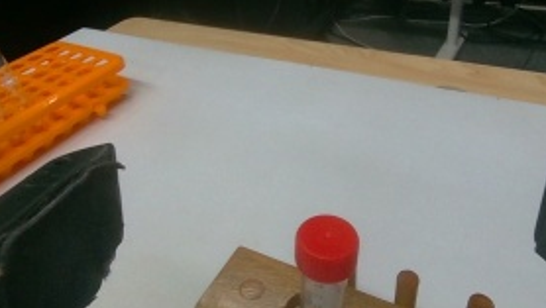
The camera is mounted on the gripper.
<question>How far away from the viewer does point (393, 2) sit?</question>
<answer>about 1.723 m</answer>
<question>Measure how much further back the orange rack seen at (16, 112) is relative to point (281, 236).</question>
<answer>about 0.083 m</answer>
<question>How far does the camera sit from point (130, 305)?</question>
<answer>about 0.278 m</answer>
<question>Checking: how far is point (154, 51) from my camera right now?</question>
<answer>about 0.565 m</answer>
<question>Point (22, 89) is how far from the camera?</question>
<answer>about 0.417 m</answer>
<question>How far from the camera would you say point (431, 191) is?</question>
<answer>about 0.321 m</answer>
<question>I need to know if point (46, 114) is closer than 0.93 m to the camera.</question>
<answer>yes</answer>
